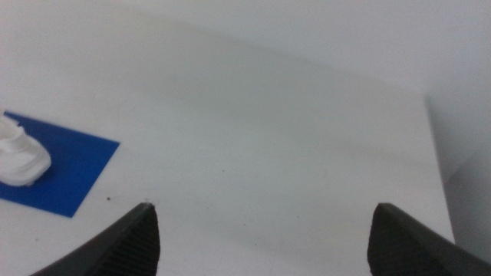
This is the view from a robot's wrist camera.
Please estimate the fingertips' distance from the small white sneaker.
About 29.4 cm from the small white sneaker.
